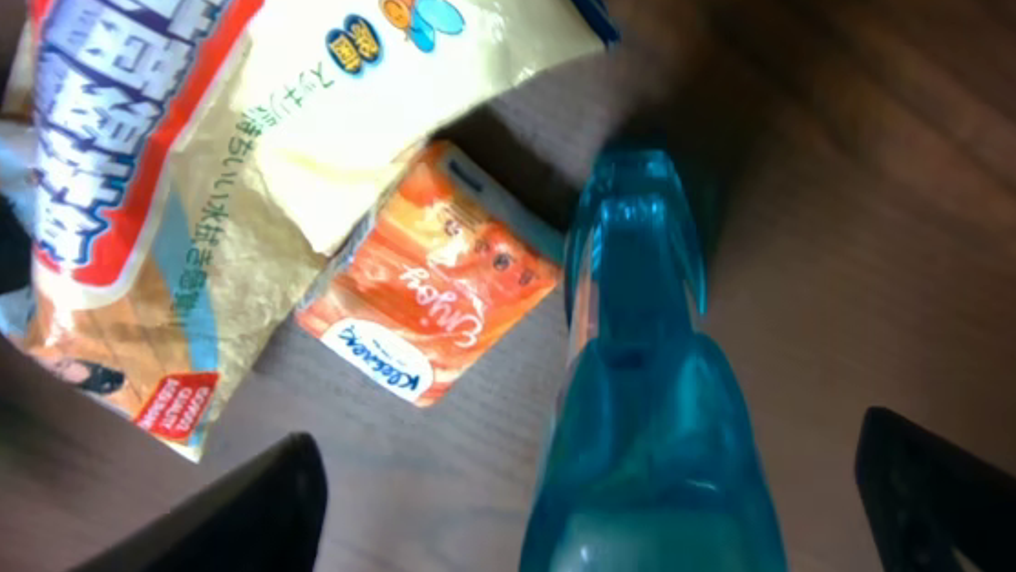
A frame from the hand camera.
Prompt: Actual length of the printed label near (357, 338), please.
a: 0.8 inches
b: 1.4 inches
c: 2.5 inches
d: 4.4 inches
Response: b

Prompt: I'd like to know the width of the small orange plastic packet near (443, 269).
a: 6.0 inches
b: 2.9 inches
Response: b

